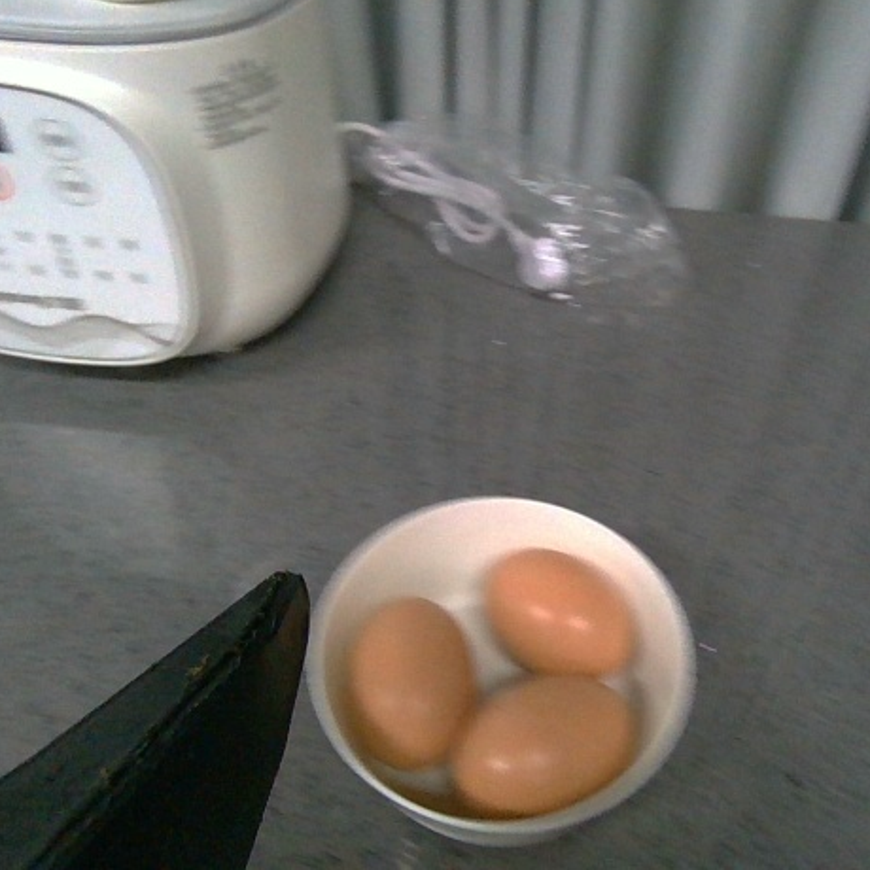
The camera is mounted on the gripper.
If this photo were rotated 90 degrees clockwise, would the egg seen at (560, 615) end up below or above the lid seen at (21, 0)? below
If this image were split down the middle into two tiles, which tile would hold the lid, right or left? left
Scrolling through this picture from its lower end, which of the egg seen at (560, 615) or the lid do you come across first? the egg
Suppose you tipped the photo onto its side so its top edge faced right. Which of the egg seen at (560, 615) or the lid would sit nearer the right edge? the lid
